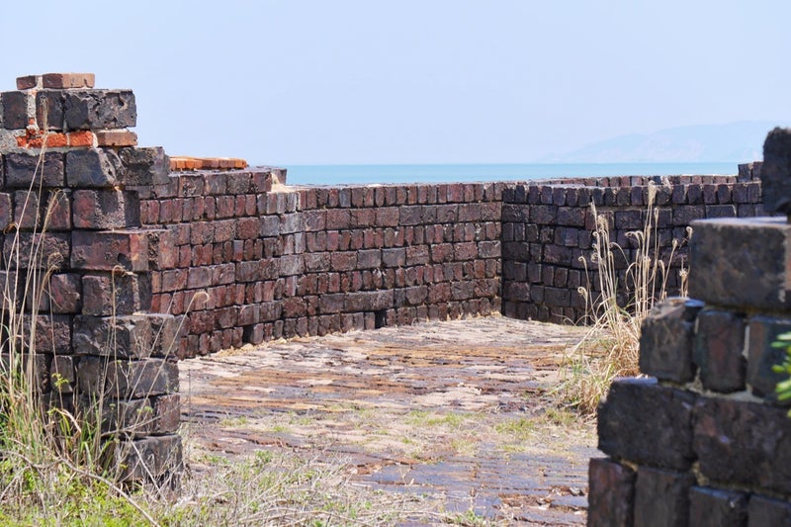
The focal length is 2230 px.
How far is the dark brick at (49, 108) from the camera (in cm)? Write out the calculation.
Edge pixels: (49, 90), (49, 130)
Physical size ≈ 20.5 cm
Size in pixels = 130 - 90 = 40 px
Distance from the camera = focal length × physical size / size in pixels = 2230 × 20.5 / 40 = 1142.9 cm
